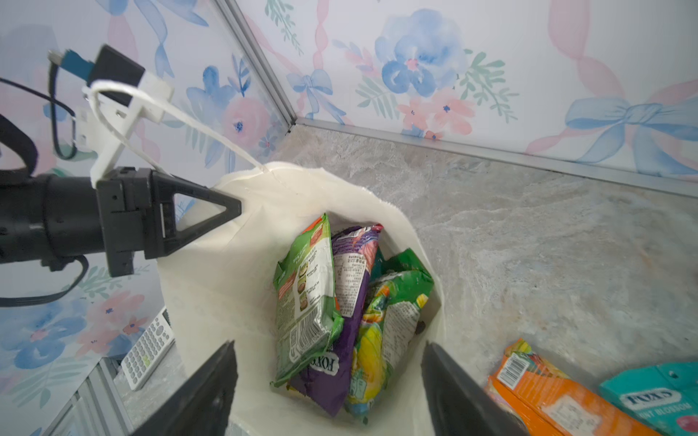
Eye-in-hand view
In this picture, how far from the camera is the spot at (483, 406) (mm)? 68mm
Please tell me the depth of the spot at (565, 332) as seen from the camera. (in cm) 30.6cm
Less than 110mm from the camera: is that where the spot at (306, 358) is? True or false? False
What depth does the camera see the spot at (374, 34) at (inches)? 16.7in
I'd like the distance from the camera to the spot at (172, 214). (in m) 0.214m
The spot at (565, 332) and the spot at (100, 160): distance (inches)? 20.0in
